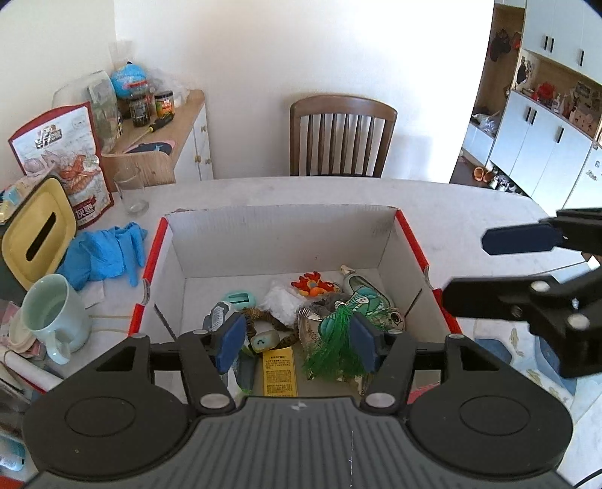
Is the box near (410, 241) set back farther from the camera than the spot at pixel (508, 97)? No
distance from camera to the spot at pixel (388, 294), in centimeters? 36.4 cm
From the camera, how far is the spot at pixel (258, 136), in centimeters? 113.5 cm
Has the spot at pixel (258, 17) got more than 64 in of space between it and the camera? No
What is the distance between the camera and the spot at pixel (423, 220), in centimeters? 50.0 cm
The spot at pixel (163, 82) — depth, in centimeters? 79.5 cm
